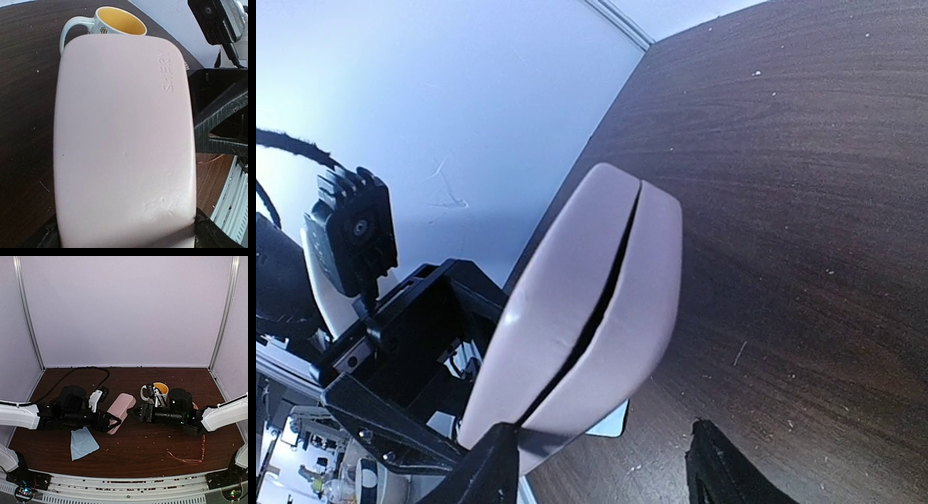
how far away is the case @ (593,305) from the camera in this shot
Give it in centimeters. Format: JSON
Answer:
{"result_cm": 6.6}
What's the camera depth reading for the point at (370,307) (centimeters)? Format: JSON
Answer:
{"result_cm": 16.2}
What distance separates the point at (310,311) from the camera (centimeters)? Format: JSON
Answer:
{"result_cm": 17.2}
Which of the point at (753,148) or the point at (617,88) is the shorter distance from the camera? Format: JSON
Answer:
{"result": "point at (753,148)"}
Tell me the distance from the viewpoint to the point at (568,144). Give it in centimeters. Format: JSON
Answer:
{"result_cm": 70.0}
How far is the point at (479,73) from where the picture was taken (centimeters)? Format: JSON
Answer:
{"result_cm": 59.1}
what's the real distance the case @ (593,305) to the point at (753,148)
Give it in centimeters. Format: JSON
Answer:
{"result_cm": 30.1}
